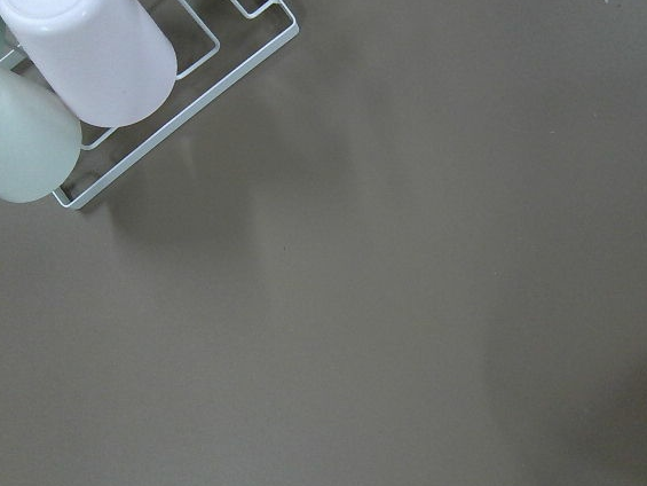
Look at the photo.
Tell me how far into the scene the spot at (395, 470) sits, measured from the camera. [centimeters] 38.0
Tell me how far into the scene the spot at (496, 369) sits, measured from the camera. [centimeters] 37.4
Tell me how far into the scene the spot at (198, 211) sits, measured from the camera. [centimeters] 41.0
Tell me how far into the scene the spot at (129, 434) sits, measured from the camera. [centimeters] 40.7
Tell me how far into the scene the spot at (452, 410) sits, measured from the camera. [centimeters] 37.7
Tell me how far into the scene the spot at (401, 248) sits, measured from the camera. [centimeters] 38.8
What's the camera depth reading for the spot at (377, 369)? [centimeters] 38.6
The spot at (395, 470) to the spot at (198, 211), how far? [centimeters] 24.0
